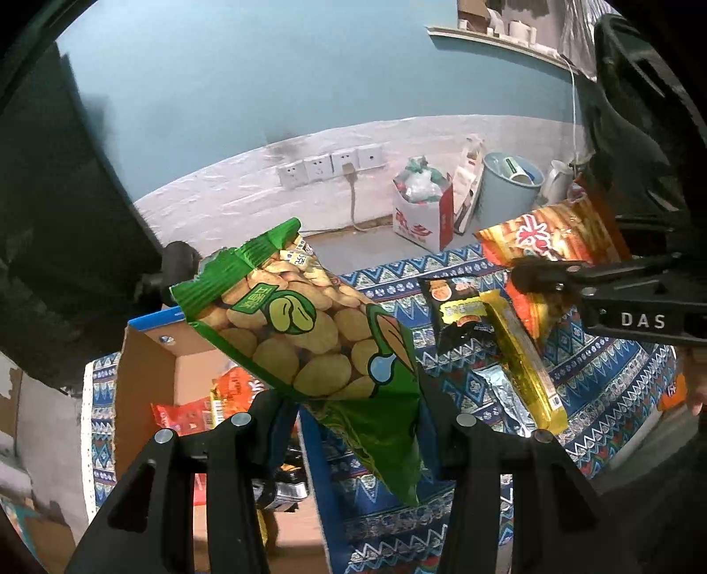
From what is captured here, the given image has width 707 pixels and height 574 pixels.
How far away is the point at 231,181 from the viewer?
731 millimetres

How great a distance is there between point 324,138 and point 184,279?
0.61m

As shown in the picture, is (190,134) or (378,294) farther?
(190,134)

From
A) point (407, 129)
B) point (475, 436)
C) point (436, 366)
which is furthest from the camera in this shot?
point (407, 129)

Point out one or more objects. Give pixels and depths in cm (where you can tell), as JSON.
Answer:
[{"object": "patterned cloth", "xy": [596, 366]}, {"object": "cardboard box", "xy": [146, 353], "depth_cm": 28.8}]

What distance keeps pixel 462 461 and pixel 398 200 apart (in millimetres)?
807

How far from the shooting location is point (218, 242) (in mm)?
885

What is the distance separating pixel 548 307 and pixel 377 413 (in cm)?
11.9

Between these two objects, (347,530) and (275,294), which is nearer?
(275,294)

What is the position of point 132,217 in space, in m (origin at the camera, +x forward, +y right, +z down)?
(0.634, -0.706, -0.256)

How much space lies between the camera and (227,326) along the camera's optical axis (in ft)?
0.23

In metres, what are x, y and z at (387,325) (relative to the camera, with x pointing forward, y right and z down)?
(0.103, 0.014, 0.011)

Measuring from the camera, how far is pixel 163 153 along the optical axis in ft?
1.88

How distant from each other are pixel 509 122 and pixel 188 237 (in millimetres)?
1266

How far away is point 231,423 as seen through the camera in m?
0.07

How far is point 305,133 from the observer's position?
67.9cm

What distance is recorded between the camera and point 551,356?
31.1 cm

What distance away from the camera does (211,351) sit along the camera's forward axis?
358mm
